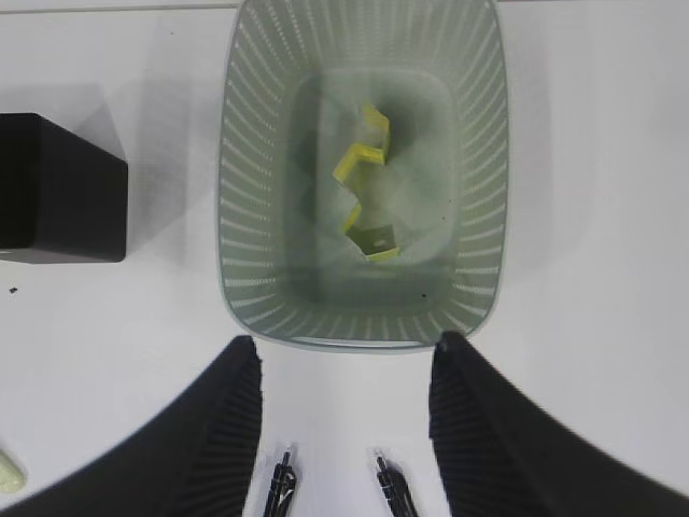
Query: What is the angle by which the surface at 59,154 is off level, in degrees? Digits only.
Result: 89
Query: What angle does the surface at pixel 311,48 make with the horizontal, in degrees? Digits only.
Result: 74
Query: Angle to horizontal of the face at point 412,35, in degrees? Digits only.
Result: 77
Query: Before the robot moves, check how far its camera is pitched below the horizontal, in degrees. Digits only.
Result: 84
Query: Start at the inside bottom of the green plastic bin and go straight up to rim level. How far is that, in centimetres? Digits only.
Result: 9
